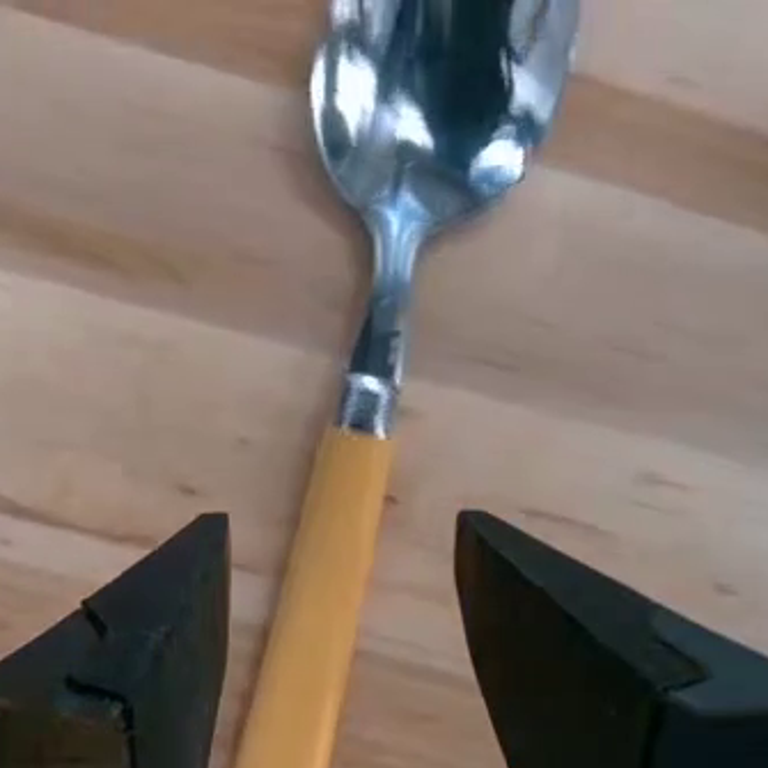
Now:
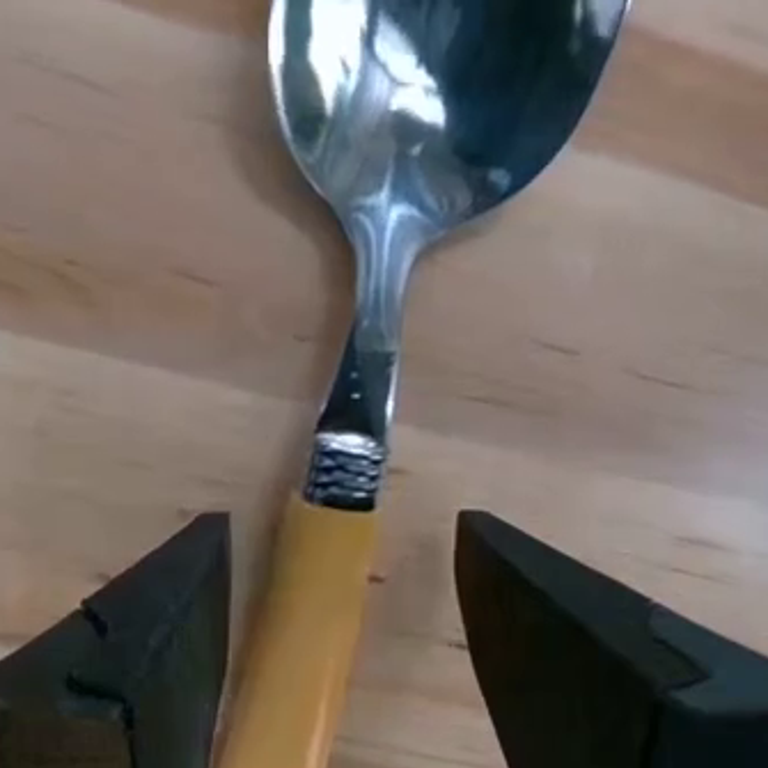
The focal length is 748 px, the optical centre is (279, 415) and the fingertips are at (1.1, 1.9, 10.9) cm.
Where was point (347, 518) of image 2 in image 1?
[368, 442]
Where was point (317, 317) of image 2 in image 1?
[346, 293]
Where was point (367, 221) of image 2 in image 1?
[383, 220]
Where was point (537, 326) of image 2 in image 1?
[522, 303]
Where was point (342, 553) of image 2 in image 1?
[366, 470]
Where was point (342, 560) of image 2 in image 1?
[363, 479]
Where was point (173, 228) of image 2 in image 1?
[240, 224]
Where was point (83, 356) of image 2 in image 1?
[173, 318]
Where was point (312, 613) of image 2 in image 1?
[339, 529]
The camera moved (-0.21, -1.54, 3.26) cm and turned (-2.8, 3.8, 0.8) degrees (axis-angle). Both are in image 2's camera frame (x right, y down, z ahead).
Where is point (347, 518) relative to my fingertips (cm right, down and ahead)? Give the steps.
Match in image 1: (368, 442)
Lens distortion: small
With the camera's turn undone = (368, 442) rotated by (2.8, -3.8, -0.8) degrees = (318, 404)
Parallax in y = 404 - 518 = -114 px
Pixels from centre = 404 - 415 = -11 px
Depth = (focal length · move down - pixels from centre · move ahead) / parallax = (748 · (-1.54) - (-11) · 3.26) / (-114) = (-1151.92 - (-35.86)) / (-114) = -1116.06 / (-114) = 9.8 cm
Right of the camera = (x - centre x) · depth / focal length = (347 - 279) · 9.8 / 748 = 0.9 cm
Down from the camera = (y - centre y) · depth / focal length = (518 - 415) · 9.8 / 748 = 1.3 cm
Offset = (right, down, depth) - fingertips = (0.9, 1.3, 9.8) - (1.1, 1.9, 10.9) = (-0.2, -0.6, -1.1) cm
Would the fingertips close on that exact spot? yes
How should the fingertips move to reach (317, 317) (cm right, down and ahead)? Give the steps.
Match in image 1: (346, 293)
Lens distortion: small
With the camera's turn undone = (346, 293) rotated by (2.8, -3.8, -0.8) degrees = (295, 255)
Parallax in y = 255 - 317 = -62 px
Pixels from centre = 255 - 415 = -160 px
Depth = (focal length · move down - pixels from centre · move ahead) / parallax = (748 · (-1.54) - (-160) · 3.26) / (-62) = (-1151.92 - (-521.6)) / (-62) = -630.32 / (-62) = 10.2 cm
Right of the camera = (x - centre x) · depth / focal length = (317 - 279) · 10.2 / 748 = 0.5 cm
Down from the camera = (y - centre y) · depth / focal length = (317 - 415) · 10.2 / 748 = -1.3 cm
Offset = (right, down, depth) - fingertips = (0.5, -1.3, 10.2) - (1.1, 1.9, 10.9) = (-0.6, -3.2, -0.7) cm
Would the fingertips close on that exact spot? no
